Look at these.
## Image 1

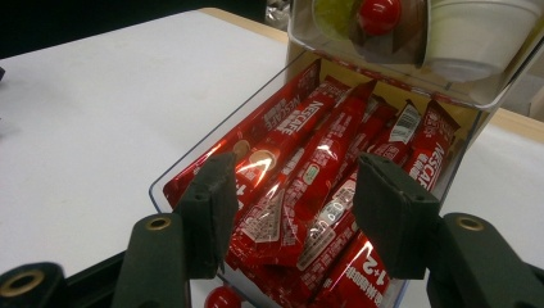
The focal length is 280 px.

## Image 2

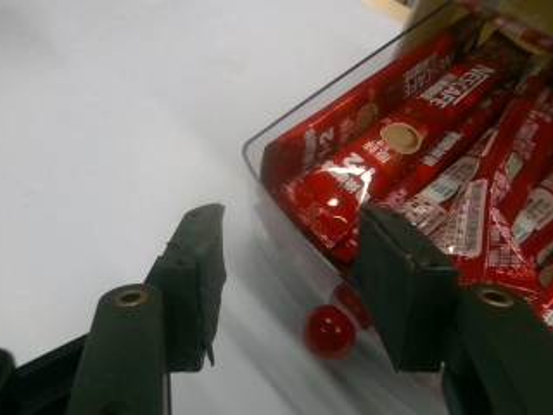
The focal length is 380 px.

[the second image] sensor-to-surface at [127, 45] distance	0.27 meters
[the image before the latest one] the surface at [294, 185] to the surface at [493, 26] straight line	0.11 meters
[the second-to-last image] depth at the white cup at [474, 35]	0.12 meters
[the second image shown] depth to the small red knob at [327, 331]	0.12 meters
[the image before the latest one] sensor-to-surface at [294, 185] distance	0.14 meters
